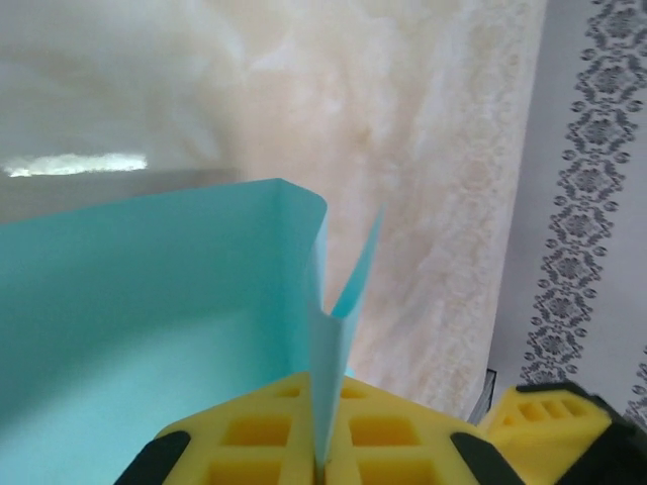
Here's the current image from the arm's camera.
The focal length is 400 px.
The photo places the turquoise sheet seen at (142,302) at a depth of 9.8cm.
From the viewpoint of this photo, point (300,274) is 15.4cm away.
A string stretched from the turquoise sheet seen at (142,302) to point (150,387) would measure 2.5cm.
